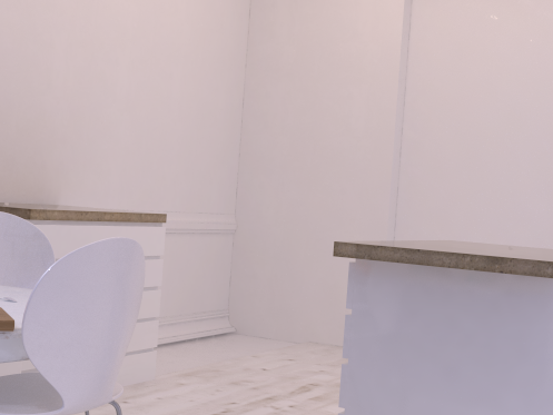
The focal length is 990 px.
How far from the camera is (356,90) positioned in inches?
262

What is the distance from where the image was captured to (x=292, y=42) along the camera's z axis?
6888mm

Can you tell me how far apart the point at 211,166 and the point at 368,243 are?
12.4 ft

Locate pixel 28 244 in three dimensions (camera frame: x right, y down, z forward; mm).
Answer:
(-885, 131, 3485)

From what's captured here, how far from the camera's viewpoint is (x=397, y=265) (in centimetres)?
303

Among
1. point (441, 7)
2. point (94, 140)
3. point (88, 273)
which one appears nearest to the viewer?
point (88, 273)

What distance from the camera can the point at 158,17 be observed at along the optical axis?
603cm

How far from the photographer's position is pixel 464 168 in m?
6.46

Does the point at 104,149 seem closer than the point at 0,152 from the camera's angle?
No

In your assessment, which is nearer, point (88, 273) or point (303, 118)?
point (88, 273)

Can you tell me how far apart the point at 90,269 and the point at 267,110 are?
15.9 feet

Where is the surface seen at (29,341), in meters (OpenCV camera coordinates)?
(-0.54, 0.29, 2.13)

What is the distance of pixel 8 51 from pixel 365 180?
2675 millimetres

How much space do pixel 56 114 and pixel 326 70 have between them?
2205 mm

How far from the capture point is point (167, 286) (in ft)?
20.8

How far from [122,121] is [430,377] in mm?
3271

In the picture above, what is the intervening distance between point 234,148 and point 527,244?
83.1 inches

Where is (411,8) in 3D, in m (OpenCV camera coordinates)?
(0.90, -1.34, 6.65)

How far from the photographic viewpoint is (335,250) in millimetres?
2980

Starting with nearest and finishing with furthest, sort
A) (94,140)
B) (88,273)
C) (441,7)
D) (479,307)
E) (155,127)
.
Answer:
(88,273) → (479,307) → (94,140) → (155,127) → (441,7)

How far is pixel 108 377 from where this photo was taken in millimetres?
2315

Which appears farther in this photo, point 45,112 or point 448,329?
point 45,112

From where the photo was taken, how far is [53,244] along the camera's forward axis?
4.21m
